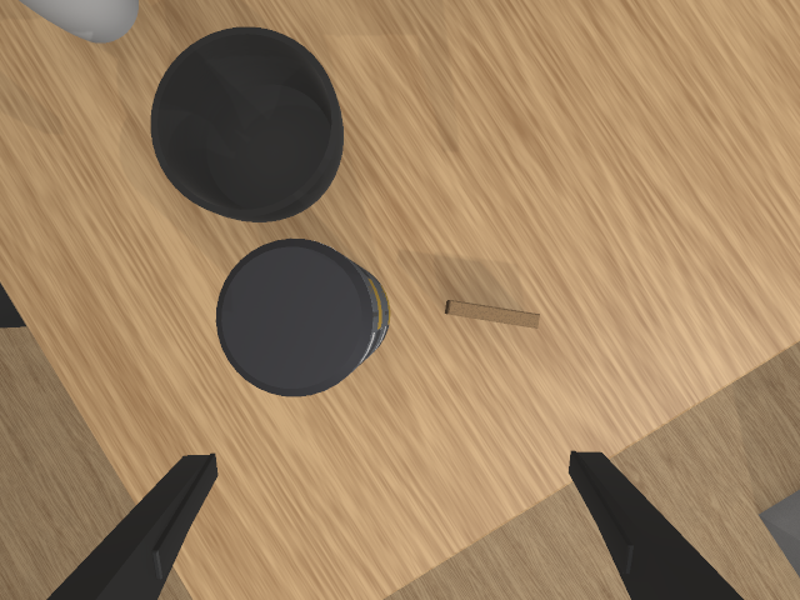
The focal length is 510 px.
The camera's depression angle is 87 degrees.
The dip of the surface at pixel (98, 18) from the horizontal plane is 85 degrees.
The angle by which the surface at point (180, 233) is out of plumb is 90 degrees.
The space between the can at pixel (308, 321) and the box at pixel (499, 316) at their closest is 34 mm.
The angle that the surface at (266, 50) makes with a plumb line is 4 degrees.
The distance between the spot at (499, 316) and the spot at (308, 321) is 122 mm.
